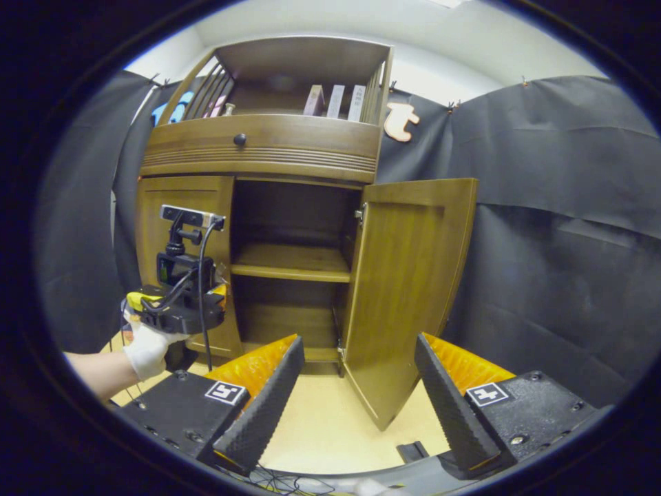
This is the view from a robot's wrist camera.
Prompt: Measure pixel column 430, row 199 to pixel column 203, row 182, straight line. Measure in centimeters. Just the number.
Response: 42.7

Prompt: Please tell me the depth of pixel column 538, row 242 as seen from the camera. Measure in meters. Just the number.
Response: 0.477

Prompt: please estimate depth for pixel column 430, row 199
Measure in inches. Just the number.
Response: 9.5

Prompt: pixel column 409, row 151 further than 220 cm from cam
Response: no

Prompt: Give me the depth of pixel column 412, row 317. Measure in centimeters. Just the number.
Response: 26.4

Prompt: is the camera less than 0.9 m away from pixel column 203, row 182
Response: yes

